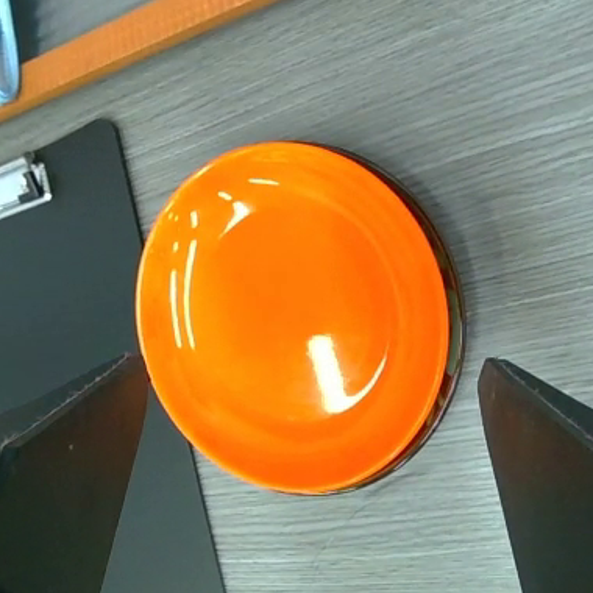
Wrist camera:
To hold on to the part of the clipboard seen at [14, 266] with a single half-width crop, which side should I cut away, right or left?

right

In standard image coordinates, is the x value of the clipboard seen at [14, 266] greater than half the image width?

no

